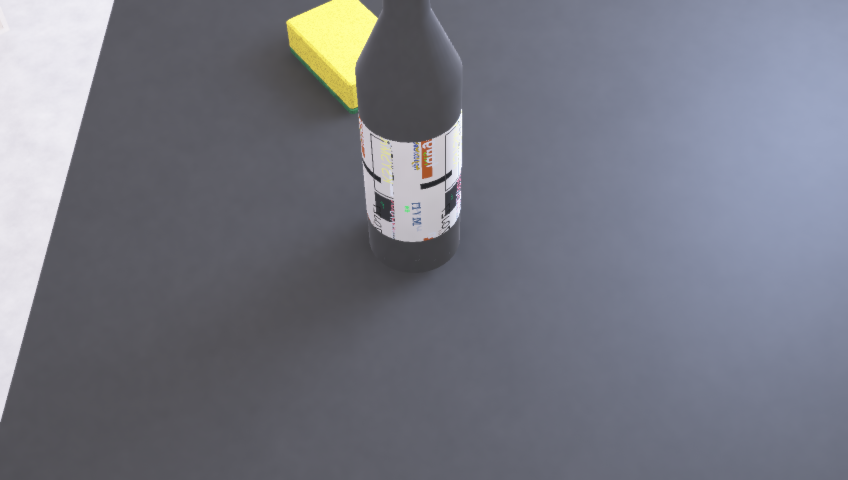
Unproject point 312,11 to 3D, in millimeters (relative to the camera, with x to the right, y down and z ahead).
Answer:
(-107, -220, 1028)

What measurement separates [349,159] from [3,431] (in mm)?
365

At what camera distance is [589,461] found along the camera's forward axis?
76.0 cm

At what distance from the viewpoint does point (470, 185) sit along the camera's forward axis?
0.932 meters

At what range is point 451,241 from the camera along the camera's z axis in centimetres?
86.4

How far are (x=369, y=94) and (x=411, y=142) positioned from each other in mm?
47

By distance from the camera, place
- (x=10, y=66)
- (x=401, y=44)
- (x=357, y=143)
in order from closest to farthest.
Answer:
(x=401, y=44) < (x=357, y=143) < (x=10, y=66)

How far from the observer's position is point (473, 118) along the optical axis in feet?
3.233

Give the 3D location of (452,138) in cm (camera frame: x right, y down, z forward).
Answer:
(2.1, -7.4, 77.4)

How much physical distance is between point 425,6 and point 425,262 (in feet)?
0.775

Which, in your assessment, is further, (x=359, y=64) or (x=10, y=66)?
(x=10, y=66)

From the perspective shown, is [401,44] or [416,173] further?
[416,173]

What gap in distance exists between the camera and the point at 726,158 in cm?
94.8

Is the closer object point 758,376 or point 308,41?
point 758,376

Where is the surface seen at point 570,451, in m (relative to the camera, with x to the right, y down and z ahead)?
(0.105, 0.152, 0.765)

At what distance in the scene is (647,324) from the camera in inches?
32.86

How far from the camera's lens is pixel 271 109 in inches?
39.27

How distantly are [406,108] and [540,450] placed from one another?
262mm

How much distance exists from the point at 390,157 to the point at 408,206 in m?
0.052

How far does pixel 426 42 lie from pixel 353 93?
0.268 metres

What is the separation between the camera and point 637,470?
0.755 metres

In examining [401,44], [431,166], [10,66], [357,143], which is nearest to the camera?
[401,44]

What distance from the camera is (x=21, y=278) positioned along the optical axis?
6.693ft
